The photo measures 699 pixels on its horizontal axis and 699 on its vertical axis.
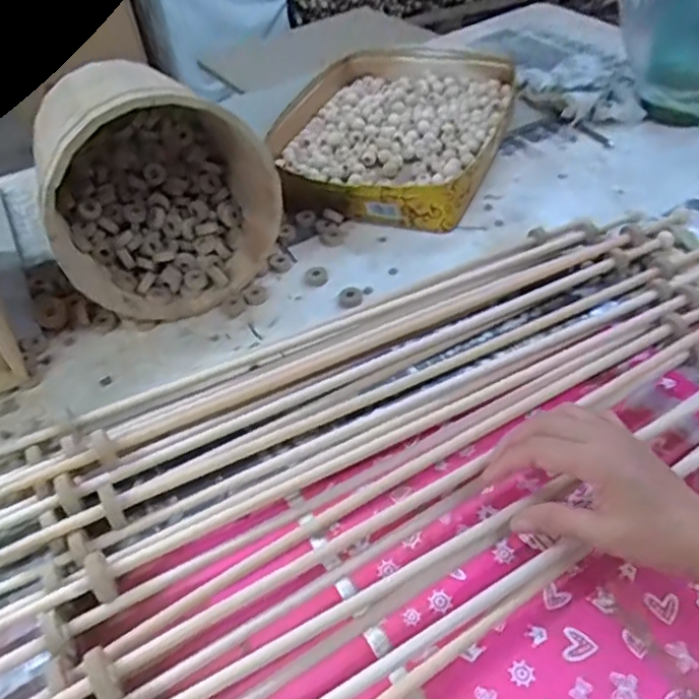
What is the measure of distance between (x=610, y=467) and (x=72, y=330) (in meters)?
0.56

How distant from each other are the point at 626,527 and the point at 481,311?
0.993 feet

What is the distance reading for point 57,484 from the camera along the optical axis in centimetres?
50.3

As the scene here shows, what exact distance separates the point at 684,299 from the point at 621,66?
1.648 ft

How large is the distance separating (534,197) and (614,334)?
28.8 centimetres

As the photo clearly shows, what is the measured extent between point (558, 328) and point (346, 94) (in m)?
0.55

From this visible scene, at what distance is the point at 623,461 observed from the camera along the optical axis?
41.5 centimetres

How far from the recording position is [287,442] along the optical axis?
573mm

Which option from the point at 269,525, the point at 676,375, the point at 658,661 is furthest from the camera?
the point at 676,375

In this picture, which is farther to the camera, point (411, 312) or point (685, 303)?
point (411, 312)

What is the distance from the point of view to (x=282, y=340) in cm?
66.5

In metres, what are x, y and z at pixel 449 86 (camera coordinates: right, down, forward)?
(0.146, -0.382, 0.948)

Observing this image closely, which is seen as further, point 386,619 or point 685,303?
point 685,303

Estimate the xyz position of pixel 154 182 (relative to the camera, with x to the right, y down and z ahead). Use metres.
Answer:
(-0.221, -0.190, 0.742)

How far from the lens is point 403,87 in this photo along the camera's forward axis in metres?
0.96

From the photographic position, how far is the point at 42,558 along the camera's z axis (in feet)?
1.67

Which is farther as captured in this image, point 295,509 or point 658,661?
point 295,509

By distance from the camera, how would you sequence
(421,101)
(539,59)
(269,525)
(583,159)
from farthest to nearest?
(539,59)
(421,101)
(583,159)
(269,525)

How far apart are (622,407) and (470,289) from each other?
0.651ft

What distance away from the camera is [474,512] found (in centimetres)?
50.3

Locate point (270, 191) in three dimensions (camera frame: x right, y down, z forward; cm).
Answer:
(-8.2, -16.5, 67.9)

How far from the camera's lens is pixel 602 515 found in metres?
0.41

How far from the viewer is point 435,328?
662mm
